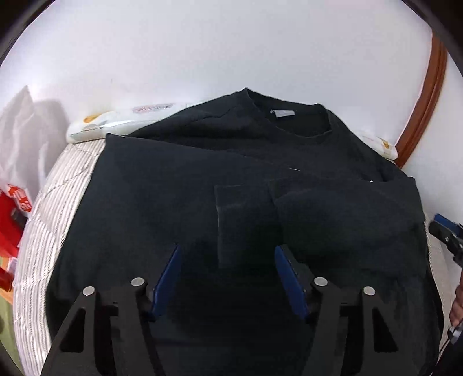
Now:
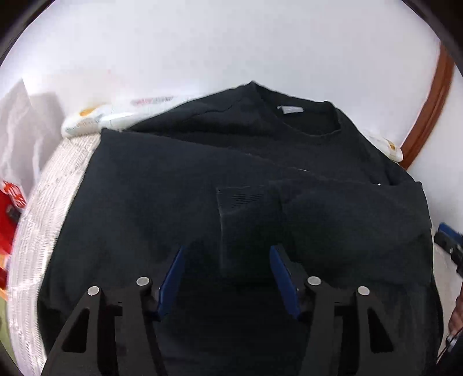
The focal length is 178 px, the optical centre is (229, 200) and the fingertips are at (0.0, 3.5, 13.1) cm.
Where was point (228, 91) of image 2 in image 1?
[223, 98]
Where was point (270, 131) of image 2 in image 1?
[265, 134]
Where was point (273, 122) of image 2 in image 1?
[266, 126]
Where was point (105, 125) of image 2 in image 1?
[109, 131]
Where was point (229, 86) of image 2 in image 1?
[225, 93]
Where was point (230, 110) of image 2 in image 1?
[227, 116]
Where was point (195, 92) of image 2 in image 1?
[193, 99]
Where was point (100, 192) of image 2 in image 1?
[104, 193]
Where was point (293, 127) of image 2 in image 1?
[286, 130]
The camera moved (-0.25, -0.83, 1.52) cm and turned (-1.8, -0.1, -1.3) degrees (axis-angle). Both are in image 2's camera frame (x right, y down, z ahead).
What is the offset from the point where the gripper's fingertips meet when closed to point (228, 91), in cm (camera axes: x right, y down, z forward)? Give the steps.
In image 1: (223, 98)
Lens distortion: too large to triangulate
Estimated depth ≈ 22.8 cm
Right of the camera ≈ -0.1 cm
Down from the camera ≈ -16.1 cm
Offset = (right, down, depth) - fingertips = (-0.1, -16.1, 22.8) - (0.0, 3.5, 13.1) = (-0.1, -19.6, 9.7) cm
Would the fingertips close on that exact spot? no
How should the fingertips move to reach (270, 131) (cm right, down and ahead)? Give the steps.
In image 1: (265, 134)
Lens distortion: small
Without the rotation = (265, 134) rotated by (1.8, 0.1, 1.3) degrees = (267, 128)
Disparity in x = 267 - 270 = -3 px, too small to triangulate
Estimated depth ≈ 24.4 cm
Right of the camera ≈ 6.1 cm
Down from the camera ≈ -10.1 cm
Offset = (right, down, depth) - fingertips = (6.1, -10.1, 24.4) - (0.0, 3.5, 13.1) = (6.1, -13.6, 11.3) cm
Would the fingertips close on that exact spot? no
